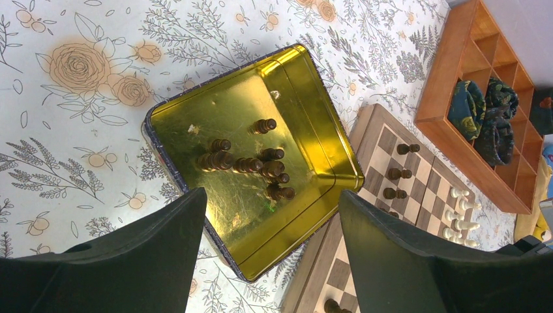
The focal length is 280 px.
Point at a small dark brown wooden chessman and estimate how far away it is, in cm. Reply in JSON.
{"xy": [413, 148], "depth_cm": 36.8}
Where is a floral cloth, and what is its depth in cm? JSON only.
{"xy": [467, 110], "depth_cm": 40.1}
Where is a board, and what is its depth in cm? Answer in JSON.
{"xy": [323, 280], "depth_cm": 31.4}
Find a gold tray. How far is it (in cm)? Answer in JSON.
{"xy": [259, 226], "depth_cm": 29.6}
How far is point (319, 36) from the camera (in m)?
0.35
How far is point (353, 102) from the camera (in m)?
0.38
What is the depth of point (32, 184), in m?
0.21
